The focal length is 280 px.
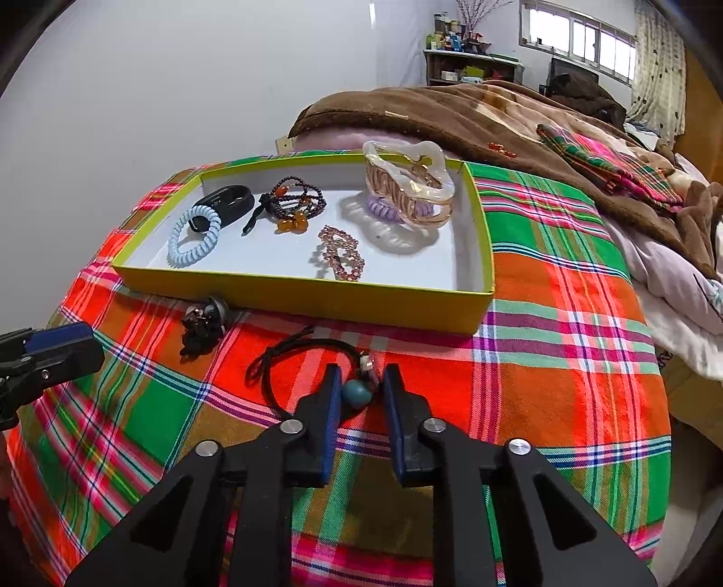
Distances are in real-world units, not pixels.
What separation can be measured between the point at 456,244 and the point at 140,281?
23.7cm

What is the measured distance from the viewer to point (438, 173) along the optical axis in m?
0.169

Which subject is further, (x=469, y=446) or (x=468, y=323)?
(x=468, y=323)

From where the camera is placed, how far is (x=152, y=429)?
0.113 m

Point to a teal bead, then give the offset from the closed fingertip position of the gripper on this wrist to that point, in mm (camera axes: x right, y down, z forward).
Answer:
(357, 393), offset (-2, 2, -14)

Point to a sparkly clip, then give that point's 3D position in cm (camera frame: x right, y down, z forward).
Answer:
(341, 253), at (-1.1, -3.3, 18.0)

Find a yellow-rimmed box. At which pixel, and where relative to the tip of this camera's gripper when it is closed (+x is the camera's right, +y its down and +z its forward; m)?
(316,296), offset (-0.021, -0.040, 0.004)

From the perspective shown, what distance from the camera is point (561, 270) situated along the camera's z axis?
0.158 metres

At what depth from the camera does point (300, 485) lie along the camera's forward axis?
0.217 feet

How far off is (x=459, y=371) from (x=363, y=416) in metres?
0.050

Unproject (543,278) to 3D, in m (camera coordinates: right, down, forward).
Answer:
(0.122, -0.017, 0.154)

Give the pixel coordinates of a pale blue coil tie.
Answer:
(194, 237)

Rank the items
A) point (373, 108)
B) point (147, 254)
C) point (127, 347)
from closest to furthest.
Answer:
point (127, 347)
point (147, 254)
point (373, 108)

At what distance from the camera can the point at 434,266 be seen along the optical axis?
16.8 cm

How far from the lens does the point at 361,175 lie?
0.230 metres

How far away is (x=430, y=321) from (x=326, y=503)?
0.318ft

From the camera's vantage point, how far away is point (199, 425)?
11.6cm

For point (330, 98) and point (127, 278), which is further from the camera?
point (330, 98)

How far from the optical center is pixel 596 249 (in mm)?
168

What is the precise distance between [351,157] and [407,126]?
21.0cm

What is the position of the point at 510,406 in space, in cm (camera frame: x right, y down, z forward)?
(7.0, 4.7, 10.8)

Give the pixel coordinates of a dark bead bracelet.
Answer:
(294, 203)
